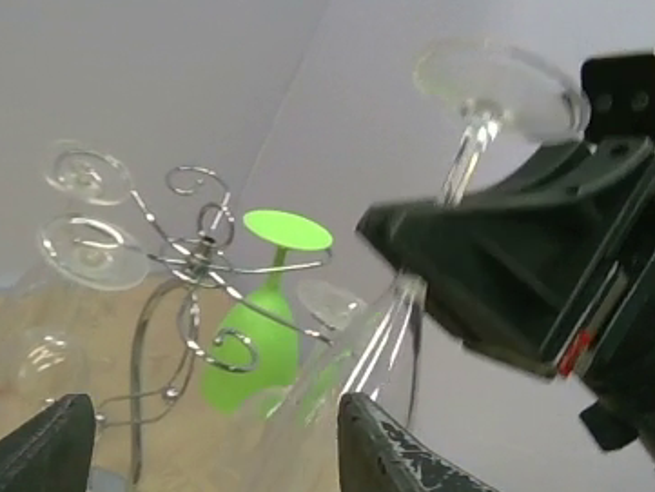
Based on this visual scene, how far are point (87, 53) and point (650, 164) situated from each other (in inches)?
26.59

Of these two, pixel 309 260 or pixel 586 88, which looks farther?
pixel 309 260

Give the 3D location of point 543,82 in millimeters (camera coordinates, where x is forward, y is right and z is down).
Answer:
(266, 77, -58)

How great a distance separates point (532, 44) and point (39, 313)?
0.658 m

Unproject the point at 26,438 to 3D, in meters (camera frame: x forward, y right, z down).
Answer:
(0.107, -0.048, 0.031)

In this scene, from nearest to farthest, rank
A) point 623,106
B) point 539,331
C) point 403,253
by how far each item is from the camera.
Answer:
1. point 403,253
2. point 539,331
3. point 623,106

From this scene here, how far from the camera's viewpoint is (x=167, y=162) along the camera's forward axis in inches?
39.25

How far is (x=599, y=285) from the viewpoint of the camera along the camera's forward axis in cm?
27.6

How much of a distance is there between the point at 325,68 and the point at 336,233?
0.788 feet

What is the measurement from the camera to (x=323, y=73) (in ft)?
3.447

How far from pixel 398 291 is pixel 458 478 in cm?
15.9

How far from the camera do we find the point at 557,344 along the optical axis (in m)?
0.269

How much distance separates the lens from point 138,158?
950 mm

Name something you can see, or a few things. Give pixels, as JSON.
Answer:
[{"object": "green glass", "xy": [258, 340]}]

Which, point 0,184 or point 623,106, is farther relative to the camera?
point 0,184

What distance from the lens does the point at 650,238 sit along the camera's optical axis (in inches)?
11.40

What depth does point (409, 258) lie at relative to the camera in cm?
24.9

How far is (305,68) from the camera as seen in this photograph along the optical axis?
3.508 ft
